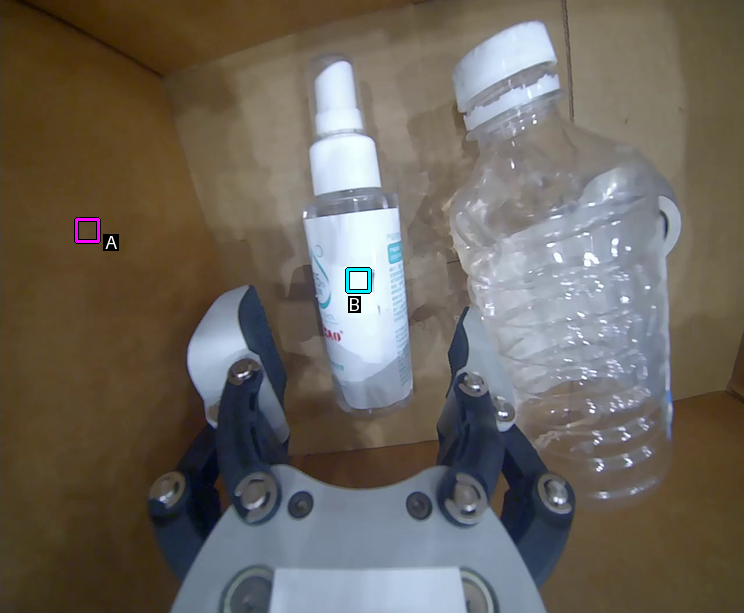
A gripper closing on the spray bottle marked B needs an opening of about 3.5 cm.
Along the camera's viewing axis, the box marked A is 7.7 cm out.
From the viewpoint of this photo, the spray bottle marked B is 10.0 cm away.
